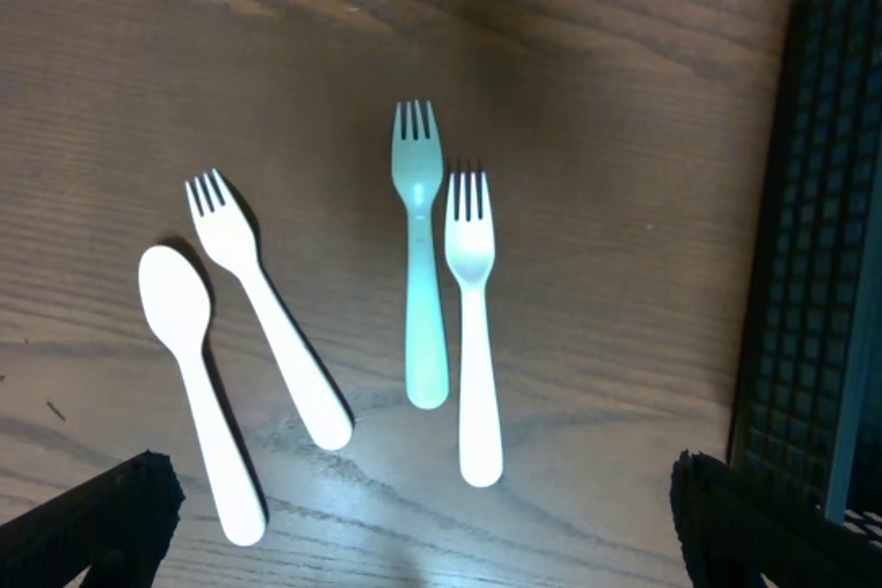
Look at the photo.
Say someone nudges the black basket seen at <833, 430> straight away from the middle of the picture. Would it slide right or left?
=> right
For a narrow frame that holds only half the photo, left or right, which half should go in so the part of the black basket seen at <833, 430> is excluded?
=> left
